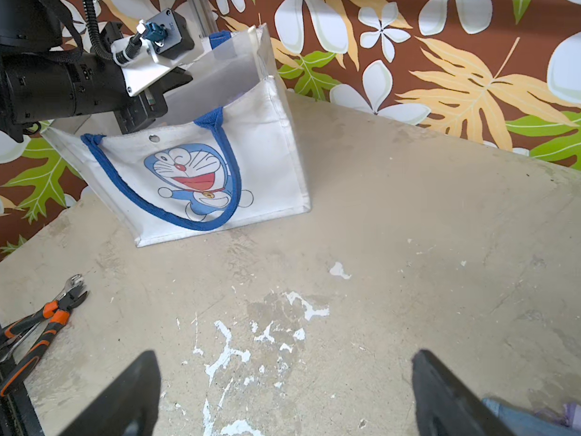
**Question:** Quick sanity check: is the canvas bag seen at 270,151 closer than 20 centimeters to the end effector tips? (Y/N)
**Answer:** N.

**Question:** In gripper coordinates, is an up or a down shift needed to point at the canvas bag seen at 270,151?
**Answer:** Down.

